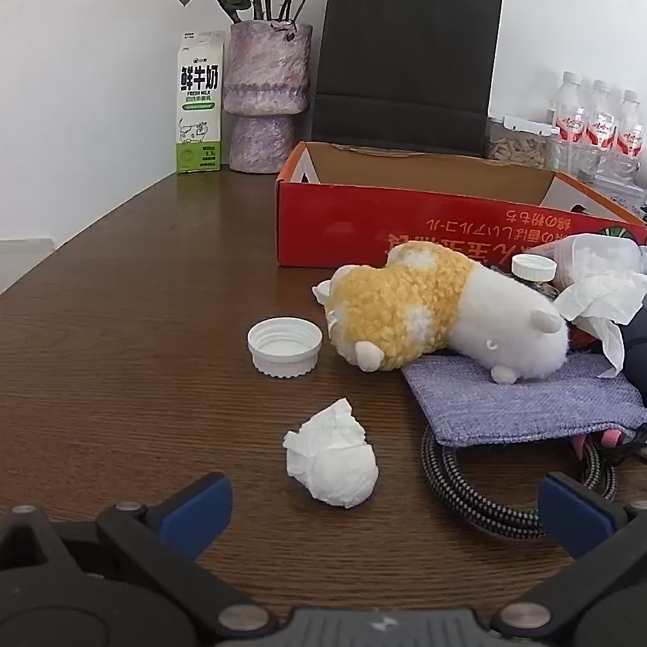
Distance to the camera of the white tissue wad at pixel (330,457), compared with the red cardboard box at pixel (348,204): closer.
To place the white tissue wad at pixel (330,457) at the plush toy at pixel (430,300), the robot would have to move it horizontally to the right in the image.
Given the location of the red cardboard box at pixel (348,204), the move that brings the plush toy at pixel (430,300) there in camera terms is 52 mm to the left, 87 mm up and 99 mm forward.
